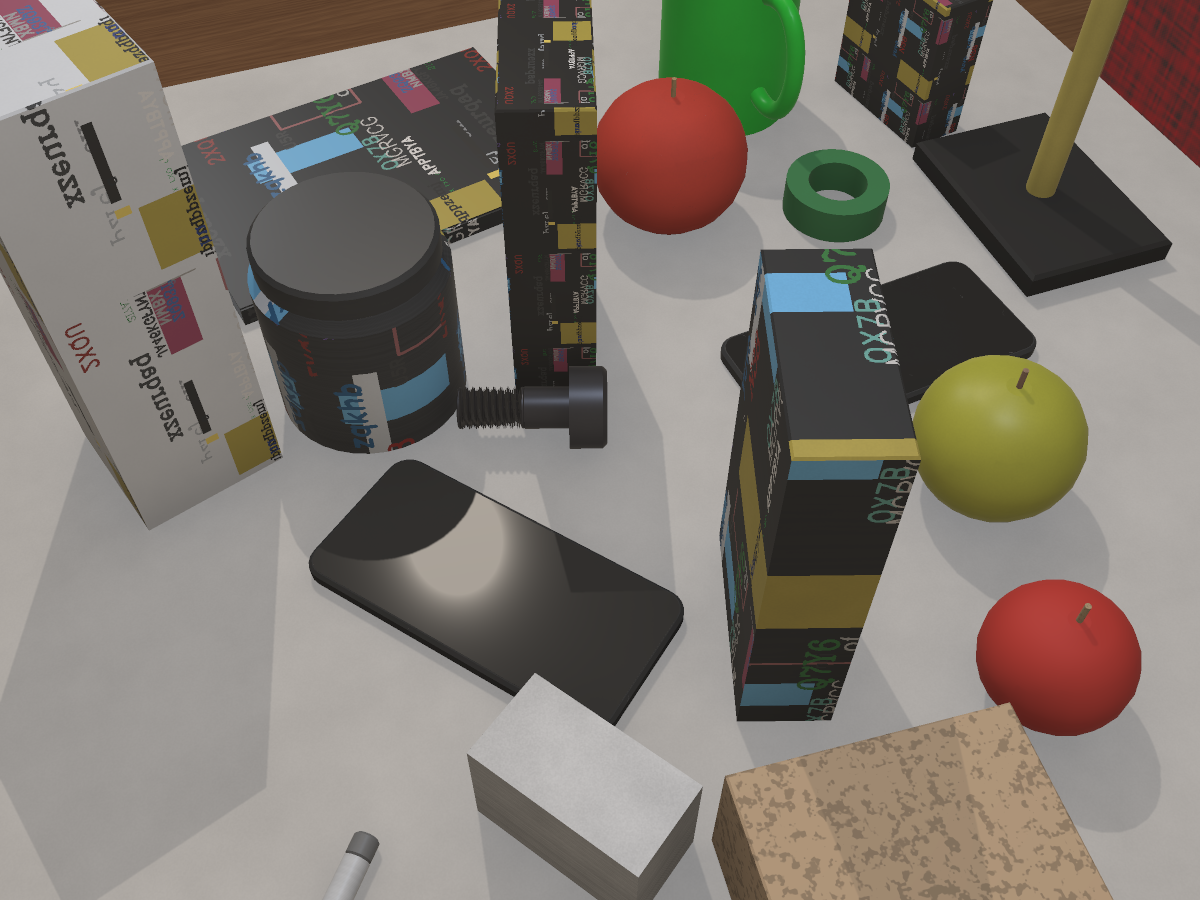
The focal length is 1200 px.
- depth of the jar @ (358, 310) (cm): 49
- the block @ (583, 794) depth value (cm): 40
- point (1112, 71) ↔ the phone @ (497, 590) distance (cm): 83
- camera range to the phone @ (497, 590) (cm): 50
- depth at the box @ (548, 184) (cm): 48
